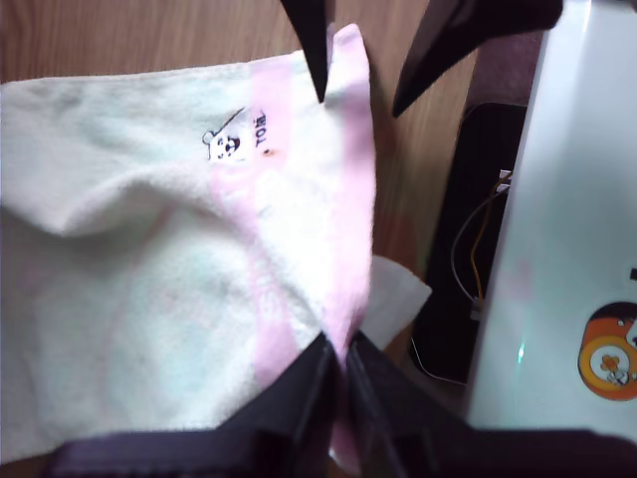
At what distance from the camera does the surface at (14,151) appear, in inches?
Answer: Roughly 11 in from the viewpoint.
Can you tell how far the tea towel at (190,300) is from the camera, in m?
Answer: 0.23 m from the camera.
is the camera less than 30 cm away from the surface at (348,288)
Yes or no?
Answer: Yes
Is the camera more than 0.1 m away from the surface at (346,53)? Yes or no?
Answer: Yes
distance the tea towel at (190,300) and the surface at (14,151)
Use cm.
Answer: Approximately 15 cm.
